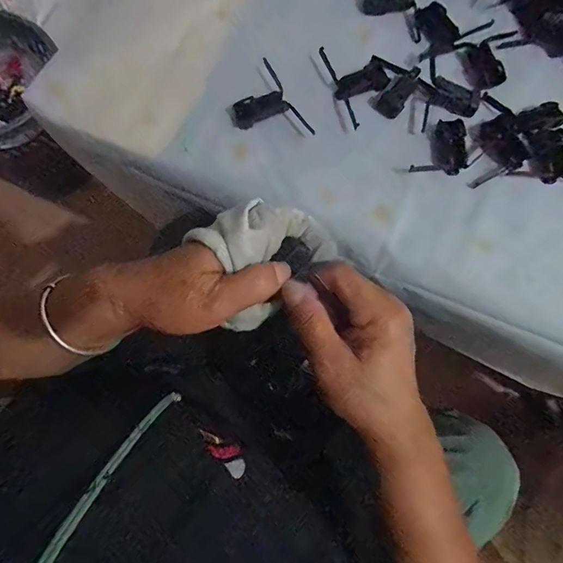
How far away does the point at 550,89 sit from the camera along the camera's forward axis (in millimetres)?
346

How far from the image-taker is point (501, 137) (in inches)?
13.03

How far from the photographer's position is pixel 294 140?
336 millimetres

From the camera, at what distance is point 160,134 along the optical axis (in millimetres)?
331

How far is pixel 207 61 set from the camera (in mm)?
353

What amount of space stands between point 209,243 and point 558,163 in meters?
0.31

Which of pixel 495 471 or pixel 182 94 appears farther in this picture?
pixel 495 471

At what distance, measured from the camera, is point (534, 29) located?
368 mm

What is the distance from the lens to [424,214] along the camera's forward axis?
0.32 metres

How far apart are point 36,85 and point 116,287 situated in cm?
23.2

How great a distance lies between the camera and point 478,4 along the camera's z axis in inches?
14.59

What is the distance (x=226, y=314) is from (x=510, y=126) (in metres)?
0.30

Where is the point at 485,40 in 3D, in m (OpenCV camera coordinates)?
(0.190, -0.225, 0.356)

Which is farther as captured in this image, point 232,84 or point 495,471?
point 495,471

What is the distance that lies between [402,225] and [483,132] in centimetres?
11.4

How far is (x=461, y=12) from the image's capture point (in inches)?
14.31

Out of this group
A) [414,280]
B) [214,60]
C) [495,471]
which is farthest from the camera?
[495,471]

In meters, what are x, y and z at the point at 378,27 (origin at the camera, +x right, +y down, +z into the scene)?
(0.094, -0.247, 0.370)

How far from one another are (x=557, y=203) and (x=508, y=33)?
0.17 metres

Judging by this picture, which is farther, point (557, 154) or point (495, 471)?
point (495, 471)

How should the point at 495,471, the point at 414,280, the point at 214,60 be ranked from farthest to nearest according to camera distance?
the point at 495,471 → the point at 214,60 → the point at 414,280

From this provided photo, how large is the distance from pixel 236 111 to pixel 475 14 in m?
0.25

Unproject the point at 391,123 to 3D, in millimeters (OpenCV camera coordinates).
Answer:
(98, -140, 339)
